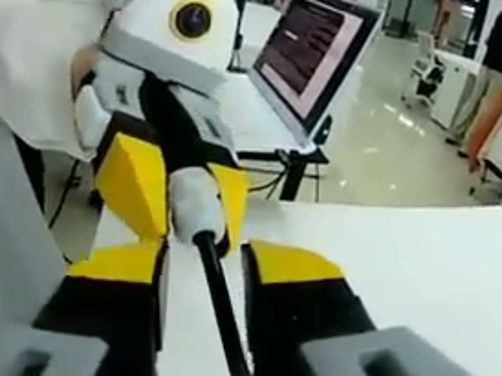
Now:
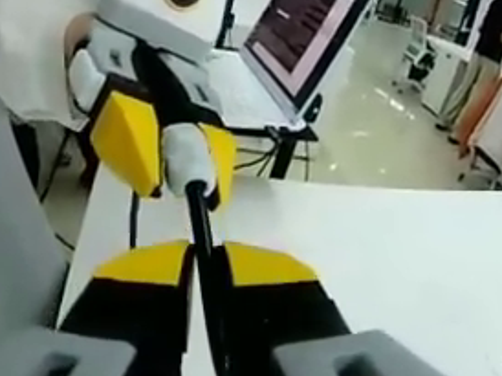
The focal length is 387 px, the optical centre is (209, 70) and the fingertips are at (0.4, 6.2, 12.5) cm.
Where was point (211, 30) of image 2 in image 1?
[221, 61]
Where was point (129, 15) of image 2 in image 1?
[136, 48]
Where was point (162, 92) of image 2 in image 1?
[170, 130]
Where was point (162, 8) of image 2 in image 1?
[169, 39]
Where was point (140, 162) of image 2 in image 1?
[146, 209]
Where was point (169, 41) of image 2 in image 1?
[178, 73]
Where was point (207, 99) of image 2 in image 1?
[218, 135]
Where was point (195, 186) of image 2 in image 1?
[203, 236]
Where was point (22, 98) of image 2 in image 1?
[30, 126]
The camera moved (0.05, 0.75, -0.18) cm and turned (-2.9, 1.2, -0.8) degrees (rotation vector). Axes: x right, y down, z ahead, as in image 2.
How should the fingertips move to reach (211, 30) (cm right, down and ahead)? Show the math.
In image 1: (221, 61)
Lens distortion: too large to triangulate
Depth: about 24.6 cm
Right of the camera = (x - centre x) * depth / focal length = (211 - 209) * 24.6 / 387 = 0.1 cm
Down from the camera = (y - centre y) * depth / focal length = (30 - 70) * 24.6 / 387 = -2.5 cm
Offset = (right, down, depth) - fingertips = (0.1, -2.5, 24.6) - (0.4, 6.2, 12.5) = (-0.3, -8.7, 12.1) cm
If I closed now, would that point be between the fingertips? no
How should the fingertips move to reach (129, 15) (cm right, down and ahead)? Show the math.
In image 1: (136, 48)
Lens distortion: too large to triangulate
Depth: about 23.0 cm
Right of the camera: about -4.9 cm
Down from the camera: about -3.4 cm
Offset = (right, down, depth) - fingertips = (-4.9, -3.4, 23.0) - (0.4, 6.2, 12.5) = (-5.3, -9.6, 10.5) cm
If I closed now, would that point be between the fingertips? no
